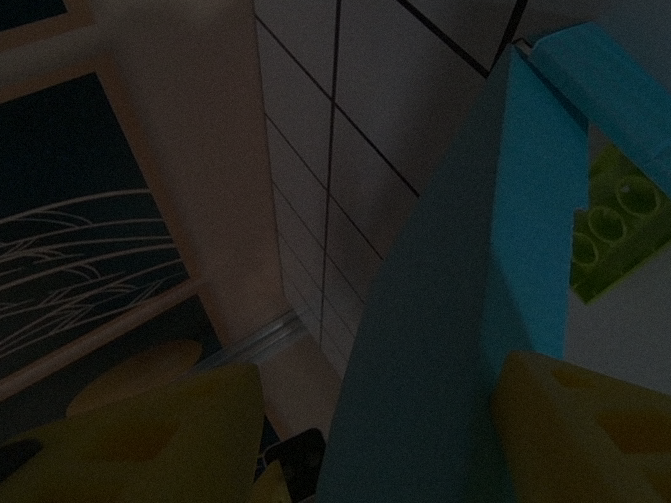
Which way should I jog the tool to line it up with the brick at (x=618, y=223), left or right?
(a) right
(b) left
a
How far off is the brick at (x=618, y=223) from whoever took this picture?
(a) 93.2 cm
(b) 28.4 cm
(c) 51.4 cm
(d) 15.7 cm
d
